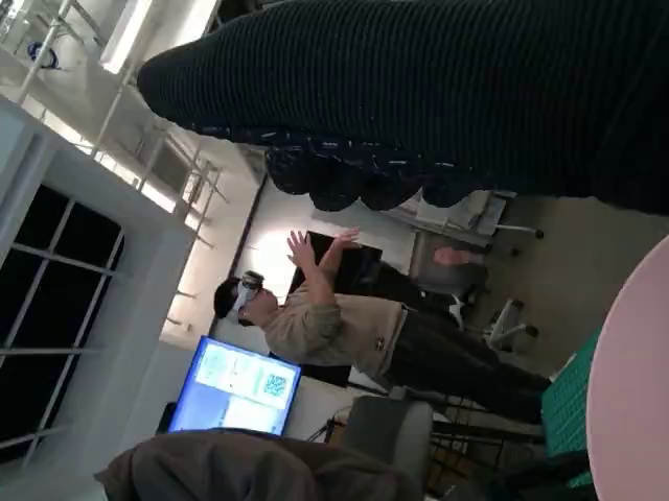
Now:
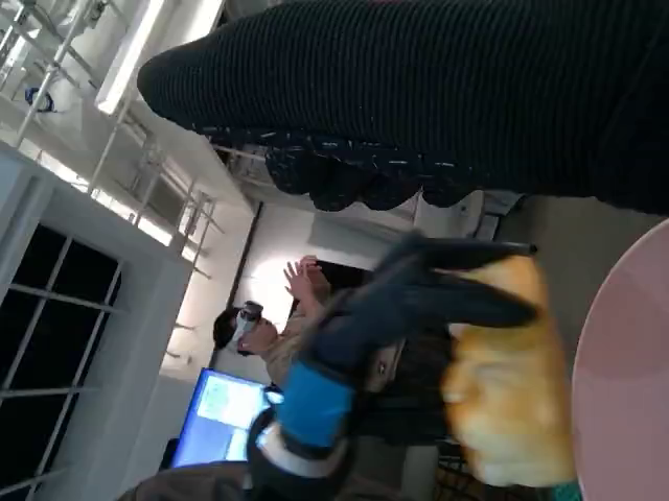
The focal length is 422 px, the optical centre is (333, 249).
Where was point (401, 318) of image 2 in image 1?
moved
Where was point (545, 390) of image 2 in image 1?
moved
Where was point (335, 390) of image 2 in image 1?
moved
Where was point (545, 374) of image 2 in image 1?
moved
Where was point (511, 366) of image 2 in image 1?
moved
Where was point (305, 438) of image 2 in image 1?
moved
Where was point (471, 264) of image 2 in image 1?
moved
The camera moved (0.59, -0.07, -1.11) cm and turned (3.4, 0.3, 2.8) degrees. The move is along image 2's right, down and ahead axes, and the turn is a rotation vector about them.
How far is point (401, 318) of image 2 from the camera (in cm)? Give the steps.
In image 1: it moved, so can't triangulate
Depth ≈ 17.0 cm
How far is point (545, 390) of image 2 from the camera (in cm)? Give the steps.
In image 1: it moved, so can't triangulate
Depth ≈ 16.7 cm
